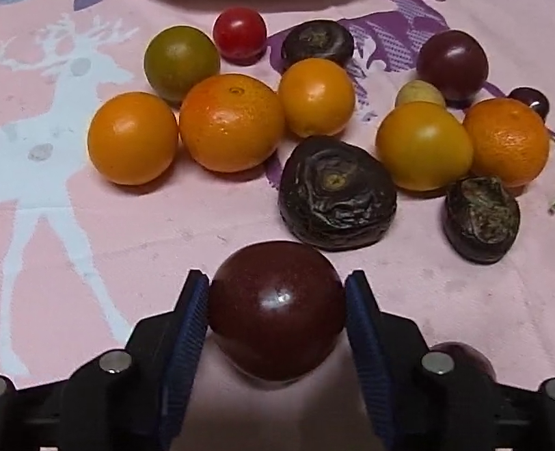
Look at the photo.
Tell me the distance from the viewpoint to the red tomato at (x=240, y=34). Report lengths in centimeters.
20.4 centimeters
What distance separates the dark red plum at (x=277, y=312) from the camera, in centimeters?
11.0 centimeters
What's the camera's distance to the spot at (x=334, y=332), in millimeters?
117 millimeters
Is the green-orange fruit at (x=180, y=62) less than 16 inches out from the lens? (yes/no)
Yes
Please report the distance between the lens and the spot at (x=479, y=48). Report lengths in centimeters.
18.8 centimeters
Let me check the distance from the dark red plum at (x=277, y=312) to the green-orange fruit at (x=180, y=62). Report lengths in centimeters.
12.3 centimeters
